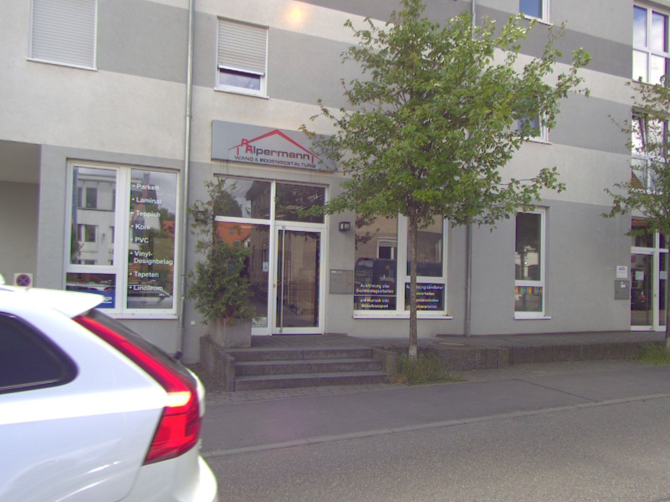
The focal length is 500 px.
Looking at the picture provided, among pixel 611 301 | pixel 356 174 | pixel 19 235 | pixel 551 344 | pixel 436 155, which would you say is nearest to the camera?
pixel 436 155

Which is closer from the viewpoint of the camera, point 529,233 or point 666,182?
point 666,182

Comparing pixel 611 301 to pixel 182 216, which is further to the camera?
pixel 611 301

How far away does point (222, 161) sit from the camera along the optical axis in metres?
9.46

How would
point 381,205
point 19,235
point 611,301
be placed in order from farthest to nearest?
point 611,301
point 19,235
point 381,205

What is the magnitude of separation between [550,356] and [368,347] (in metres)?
4.36

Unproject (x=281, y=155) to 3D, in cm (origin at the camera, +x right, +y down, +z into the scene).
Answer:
(-105, -178, 982)

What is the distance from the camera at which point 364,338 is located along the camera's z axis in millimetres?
9306

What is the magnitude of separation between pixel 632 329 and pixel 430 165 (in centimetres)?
891

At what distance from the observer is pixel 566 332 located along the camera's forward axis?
12.1 metres

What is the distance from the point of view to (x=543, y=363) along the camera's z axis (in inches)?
379

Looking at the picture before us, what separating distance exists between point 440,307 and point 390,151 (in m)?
4.85

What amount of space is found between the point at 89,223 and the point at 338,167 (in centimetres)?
490

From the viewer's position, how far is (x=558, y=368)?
9.26 meters

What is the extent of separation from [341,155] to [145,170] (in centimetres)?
391

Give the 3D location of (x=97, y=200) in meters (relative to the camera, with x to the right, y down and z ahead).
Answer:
(-4.20, -0.85, 8.68)

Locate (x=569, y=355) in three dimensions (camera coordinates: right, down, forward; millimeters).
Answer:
(4894, 2105, 10763)

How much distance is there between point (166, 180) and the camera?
30.0 ft

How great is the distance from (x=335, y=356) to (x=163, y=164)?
14.9 feet

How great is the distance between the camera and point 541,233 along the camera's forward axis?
12849mm

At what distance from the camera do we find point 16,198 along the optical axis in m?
11.4

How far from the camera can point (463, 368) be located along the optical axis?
29.6 ft
